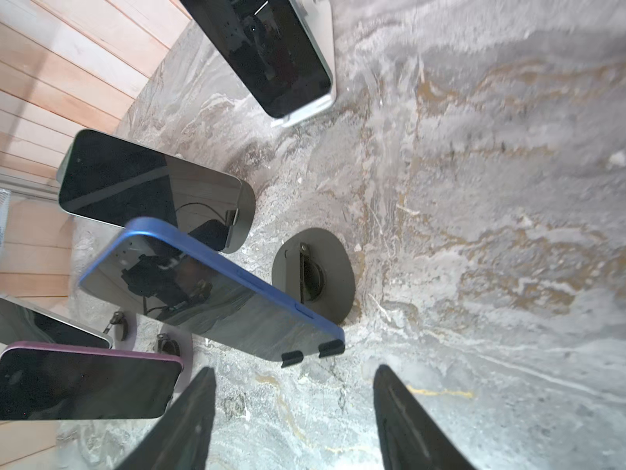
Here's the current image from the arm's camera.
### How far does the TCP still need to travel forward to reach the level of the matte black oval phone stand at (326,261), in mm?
124 mm.

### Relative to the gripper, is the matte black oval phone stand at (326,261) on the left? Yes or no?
No.

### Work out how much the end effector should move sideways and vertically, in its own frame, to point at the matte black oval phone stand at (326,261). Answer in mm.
Right: 31 mm; down: 34 mm.

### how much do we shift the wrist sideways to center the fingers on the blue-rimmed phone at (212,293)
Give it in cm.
Left: 3.8 cm.

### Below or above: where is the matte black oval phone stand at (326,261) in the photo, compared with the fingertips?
Above.

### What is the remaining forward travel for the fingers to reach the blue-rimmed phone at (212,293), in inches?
1.6 in.

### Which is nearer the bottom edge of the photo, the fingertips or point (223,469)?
Point (223,469).

